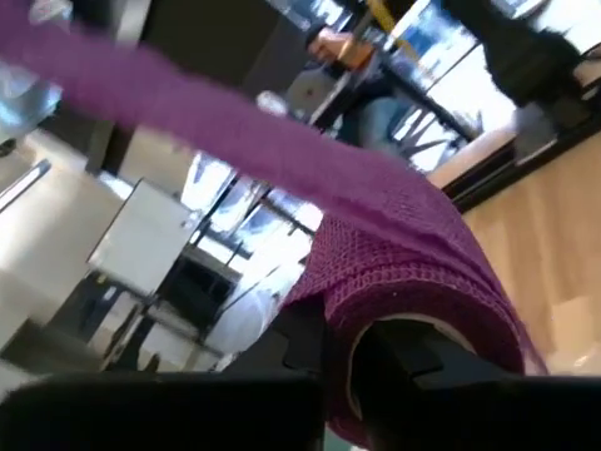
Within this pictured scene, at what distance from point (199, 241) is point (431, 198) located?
4840 millimetres

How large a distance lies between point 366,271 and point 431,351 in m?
0.03

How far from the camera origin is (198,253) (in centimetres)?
477.9

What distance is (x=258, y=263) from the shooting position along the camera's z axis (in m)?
4.76

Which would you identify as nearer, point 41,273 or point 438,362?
point 438,362

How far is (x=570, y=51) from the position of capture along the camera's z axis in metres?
0.47

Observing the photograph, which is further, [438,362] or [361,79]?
[361,79]

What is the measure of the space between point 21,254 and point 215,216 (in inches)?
76.13

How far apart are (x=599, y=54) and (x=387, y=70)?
1769 millimetres

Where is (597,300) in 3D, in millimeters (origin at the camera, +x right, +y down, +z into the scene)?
(277, 70, 378)

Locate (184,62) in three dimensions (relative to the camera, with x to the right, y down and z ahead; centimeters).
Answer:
(-99.9, -140.5, 346.7)

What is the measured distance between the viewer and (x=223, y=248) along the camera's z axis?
4.89 m

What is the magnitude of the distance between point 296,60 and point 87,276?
92.49 inches

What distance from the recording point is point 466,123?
2302 mm

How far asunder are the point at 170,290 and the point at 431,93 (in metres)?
3.58

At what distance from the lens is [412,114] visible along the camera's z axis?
248.6 centimetres

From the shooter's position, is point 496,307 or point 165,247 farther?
point 165,247

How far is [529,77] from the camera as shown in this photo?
485 millimetres

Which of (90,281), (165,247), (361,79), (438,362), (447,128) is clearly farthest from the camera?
(165,247)

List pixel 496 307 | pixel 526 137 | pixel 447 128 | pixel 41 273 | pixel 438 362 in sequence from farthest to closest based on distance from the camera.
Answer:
pixel 41 273
pixel 447 128
pixel 526 137
pixel 496 307
pixel 438 362

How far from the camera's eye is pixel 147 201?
446.4 cm

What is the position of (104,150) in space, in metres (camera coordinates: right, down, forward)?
(-2.096, -0.795, 4.279)

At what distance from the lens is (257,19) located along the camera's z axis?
122.50 inches
